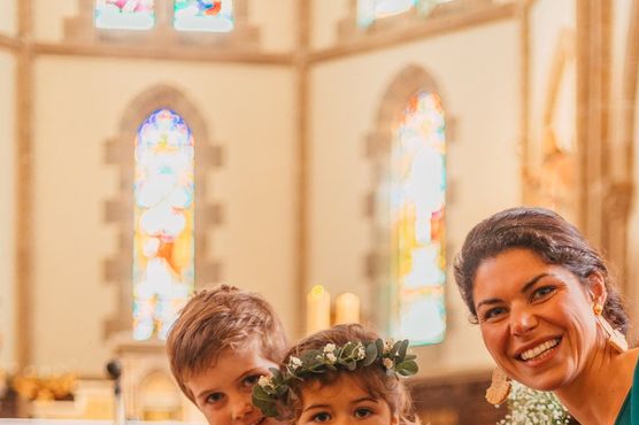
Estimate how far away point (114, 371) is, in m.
4.18
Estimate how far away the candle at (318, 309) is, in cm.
600.8
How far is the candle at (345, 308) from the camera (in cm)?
666.8
